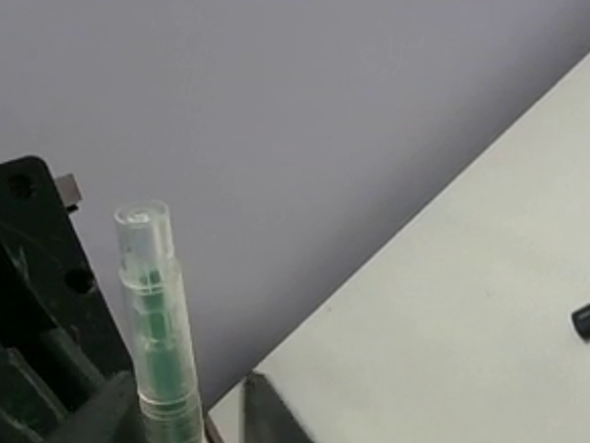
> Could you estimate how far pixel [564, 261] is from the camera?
approximately 60.3 centimetres
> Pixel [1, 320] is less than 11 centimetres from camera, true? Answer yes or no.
no
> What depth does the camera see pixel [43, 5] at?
approximately 67.9 centimetres
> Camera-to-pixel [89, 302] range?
approximately 19.9 centimetres
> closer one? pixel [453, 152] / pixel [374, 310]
pixel [374, 310]
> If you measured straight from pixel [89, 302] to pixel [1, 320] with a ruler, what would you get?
approximately 2.4 centimetres
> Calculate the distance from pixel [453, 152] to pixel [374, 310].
approximately 21.8 centimetres
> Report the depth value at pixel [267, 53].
approximately 75.8 centimetres
